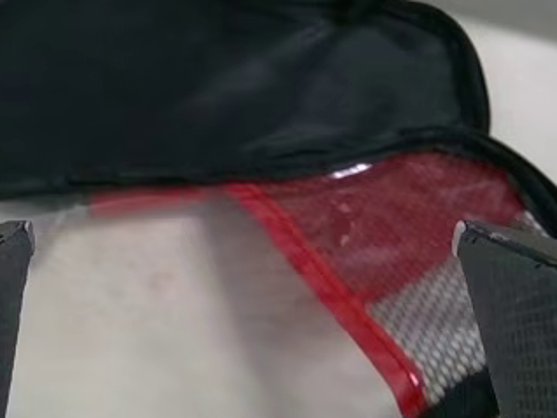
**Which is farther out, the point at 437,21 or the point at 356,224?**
The point at 437,21.

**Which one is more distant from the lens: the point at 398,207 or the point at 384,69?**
The point at 384,69.

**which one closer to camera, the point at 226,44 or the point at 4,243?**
The point at 4,243.

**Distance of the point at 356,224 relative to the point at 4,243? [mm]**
~194 millimeters.

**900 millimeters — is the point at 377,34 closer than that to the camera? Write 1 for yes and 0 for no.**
1

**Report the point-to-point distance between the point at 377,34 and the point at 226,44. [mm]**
~74 millimeters.

